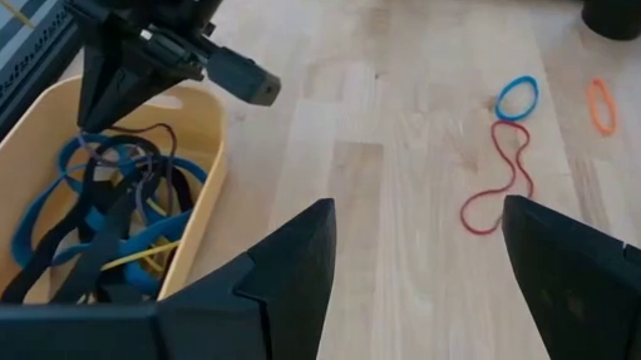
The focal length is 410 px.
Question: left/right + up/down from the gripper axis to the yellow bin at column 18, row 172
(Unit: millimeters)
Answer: left 275 mm and down 68 mm

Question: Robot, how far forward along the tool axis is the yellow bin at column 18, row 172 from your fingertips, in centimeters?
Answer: roughly 17.1 cm

